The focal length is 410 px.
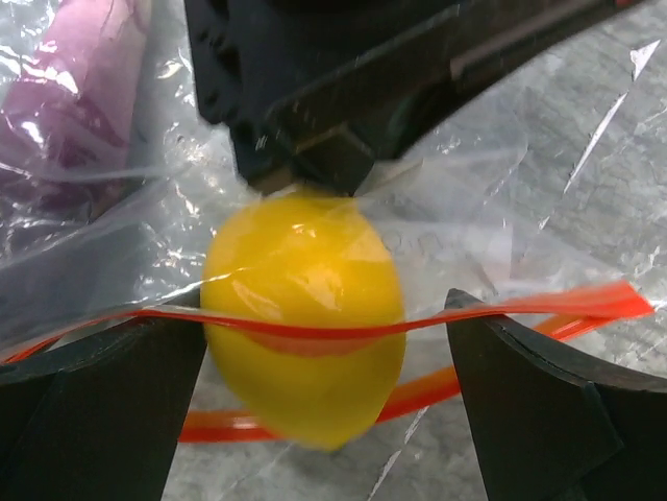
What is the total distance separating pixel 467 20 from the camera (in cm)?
6.7

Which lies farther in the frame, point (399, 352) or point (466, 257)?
point (466, 257)

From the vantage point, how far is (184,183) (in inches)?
6.95

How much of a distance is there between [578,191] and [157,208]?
0.19 m

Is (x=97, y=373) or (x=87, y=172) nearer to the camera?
(x=97, y=373)

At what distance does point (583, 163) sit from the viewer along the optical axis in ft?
0.65

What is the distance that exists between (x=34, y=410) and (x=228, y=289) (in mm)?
57

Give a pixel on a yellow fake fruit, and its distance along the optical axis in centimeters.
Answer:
[303,314], 11.5 centimeters

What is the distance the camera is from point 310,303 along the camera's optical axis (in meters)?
0.12

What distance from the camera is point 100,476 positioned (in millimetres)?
84

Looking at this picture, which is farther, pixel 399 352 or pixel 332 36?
pixel 399 352

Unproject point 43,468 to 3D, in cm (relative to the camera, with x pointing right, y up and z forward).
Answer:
(-5.1, -3.7, 6.9)

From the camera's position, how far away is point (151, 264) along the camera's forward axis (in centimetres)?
17.0

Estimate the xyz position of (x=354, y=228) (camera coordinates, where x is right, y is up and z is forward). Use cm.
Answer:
(0.4, 0.6, 12.7)

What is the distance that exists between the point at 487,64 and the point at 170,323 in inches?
4.01

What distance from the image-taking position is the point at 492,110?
19.5 cm

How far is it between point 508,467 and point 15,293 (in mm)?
182

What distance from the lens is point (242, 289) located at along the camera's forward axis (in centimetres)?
11.7
